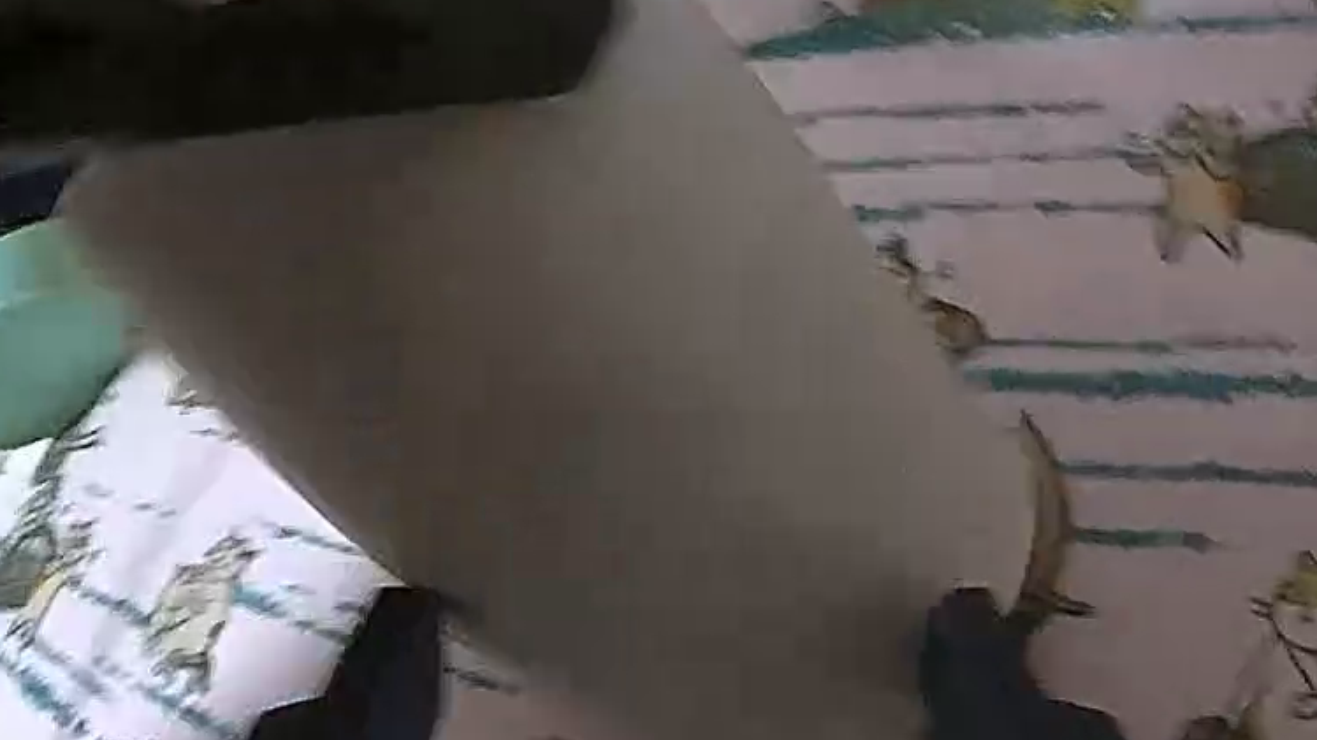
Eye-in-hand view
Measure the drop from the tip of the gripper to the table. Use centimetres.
4.0
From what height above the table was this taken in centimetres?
14.9
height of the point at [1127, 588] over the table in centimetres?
0.0
